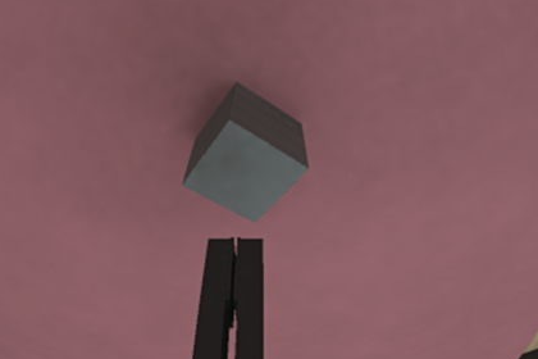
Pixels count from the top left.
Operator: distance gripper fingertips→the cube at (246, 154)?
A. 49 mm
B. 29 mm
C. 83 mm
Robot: A. 49 mm
